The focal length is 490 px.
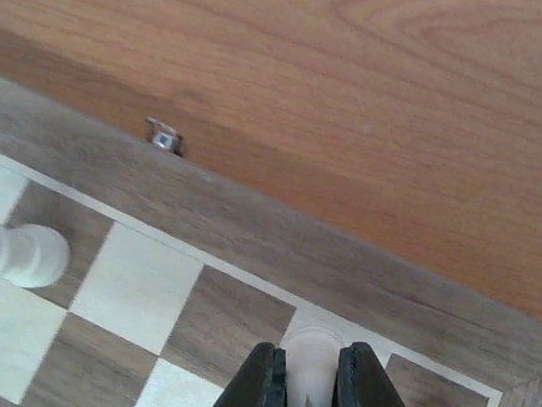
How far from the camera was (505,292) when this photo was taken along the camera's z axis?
165mm

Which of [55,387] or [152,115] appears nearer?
[55,387]

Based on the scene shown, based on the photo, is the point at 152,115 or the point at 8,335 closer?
the point at 8,335

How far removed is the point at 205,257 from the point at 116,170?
3.9 centimetres

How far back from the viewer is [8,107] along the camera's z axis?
0.527ft

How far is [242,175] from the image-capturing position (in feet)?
0.58

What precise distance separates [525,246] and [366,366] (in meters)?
0.12

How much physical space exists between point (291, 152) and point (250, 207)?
36mm

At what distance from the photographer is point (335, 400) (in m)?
0.09

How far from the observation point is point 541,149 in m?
0.17

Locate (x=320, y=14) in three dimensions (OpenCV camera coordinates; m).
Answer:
(0.019, -0.072, 0.185)

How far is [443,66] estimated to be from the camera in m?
0.18

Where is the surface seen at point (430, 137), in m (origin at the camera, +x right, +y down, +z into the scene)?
(0.058, -0.024, 0.175)

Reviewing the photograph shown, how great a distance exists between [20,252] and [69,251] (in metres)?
0.02

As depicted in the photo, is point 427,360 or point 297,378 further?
point 427,360

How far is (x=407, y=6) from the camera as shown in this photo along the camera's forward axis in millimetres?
183

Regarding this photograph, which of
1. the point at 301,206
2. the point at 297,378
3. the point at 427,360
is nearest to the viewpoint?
the point at 297,378

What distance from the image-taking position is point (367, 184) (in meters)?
0.17

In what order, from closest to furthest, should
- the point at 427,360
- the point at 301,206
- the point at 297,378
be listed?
1. the point at 297,378
2. the point at 427,360
3. the point at 301,206

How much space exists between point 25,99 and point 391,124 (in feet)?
0.41

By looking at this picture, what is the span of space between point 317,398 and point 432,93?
130 millimetres

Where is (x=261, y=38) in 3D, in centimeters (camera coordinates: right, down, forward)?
(-0.3, -6.3, 18.5)

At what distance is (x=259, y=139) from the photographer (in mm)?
179
